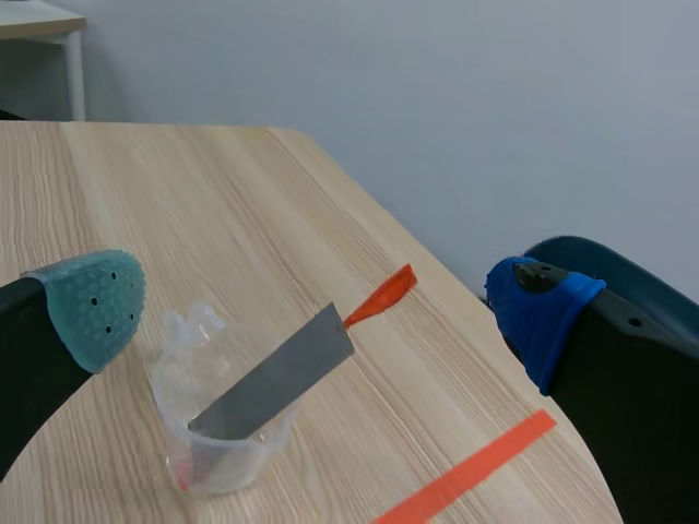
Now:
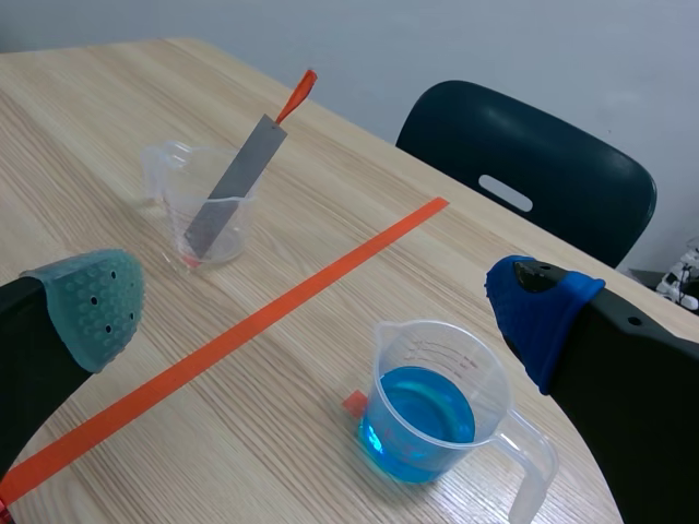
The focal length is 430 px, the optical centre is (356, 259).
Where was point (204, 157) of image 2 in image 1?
[239, 335]
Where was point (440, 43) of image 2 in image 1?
[559, 173]
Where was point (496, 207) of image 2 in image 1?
hidden
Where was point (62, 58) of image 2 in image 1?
[152, 135]
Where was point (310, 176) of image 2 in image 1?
[378, 345]
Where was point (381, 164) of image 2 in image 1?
[472, 339]
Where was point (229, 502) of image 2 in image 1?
out of view
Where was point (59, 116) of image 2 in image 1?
[115, 207]
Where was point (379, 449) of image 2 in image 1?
out of view
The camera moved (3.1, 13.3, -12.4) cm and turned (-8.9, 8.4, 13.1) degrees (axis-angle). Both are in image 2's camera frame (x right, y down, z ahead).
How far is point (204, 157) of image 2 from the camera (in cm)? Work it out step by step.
In image 1: (239, 335)
Lens distortion: small
Corrected for the turn = (239, 335) rotated by (8.9, -8.4, -13.1) degrees = (185, 302)
Parallax in y = 302 − 157 = 145 px
Pixels from centre = 302 − 259 = 43 px
Depth = (focal length × move down − pixels from centre × move ahead) ÷ parallax = (430 × 13.3 − 43 × (-12.4)) ÷ 145 = (5719 − (-533.2)) ÷ 145 = 6252.2 ÷ 145 = 43.1 cm
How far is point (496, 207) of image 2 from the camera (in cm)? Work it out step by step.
In image 1: hidden, so can't triangulate
Depth by eye ≈ 61.2 cm
